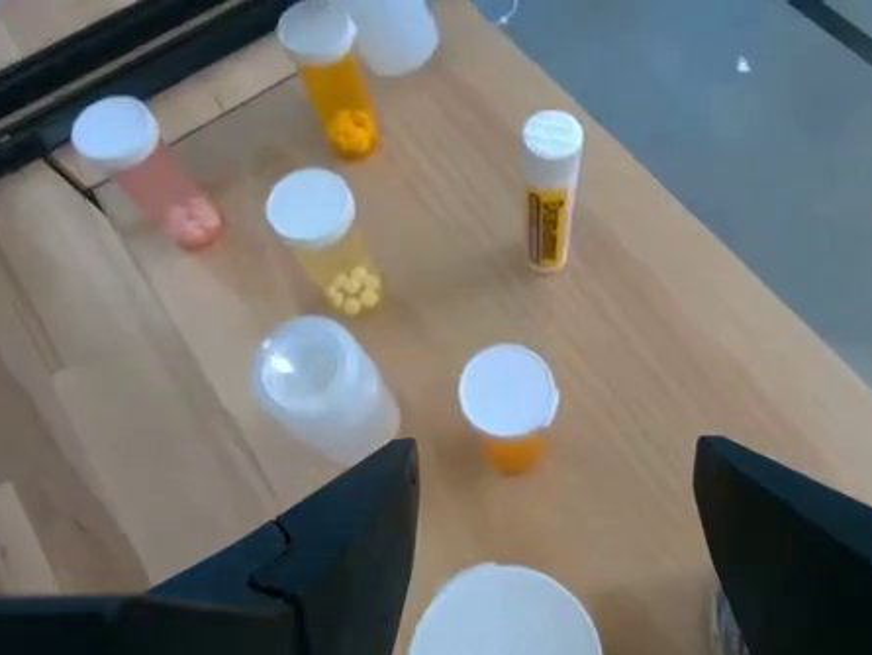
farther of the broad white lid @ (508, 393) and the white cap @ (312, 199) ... The white cap.
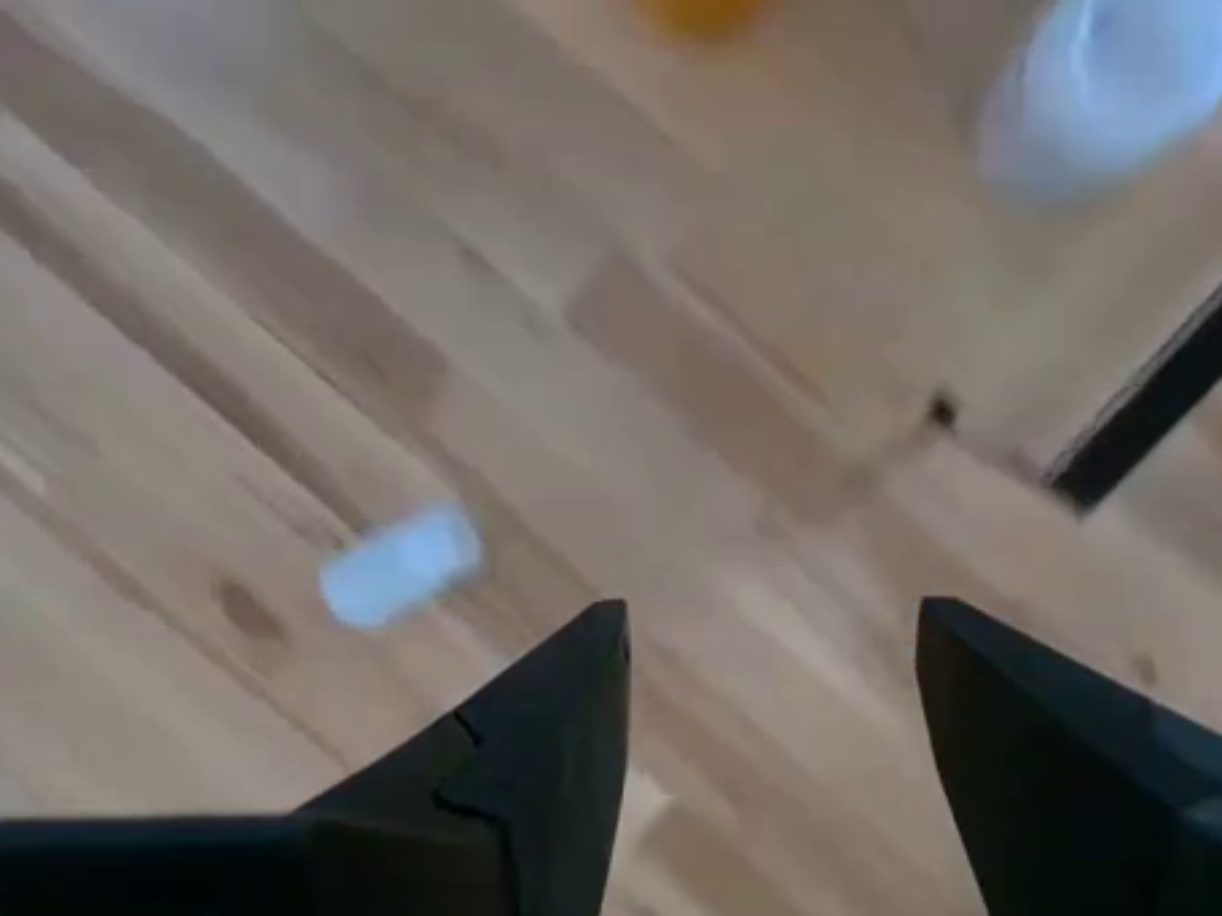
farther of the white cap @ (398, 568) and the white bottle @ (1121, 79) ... The white cap.
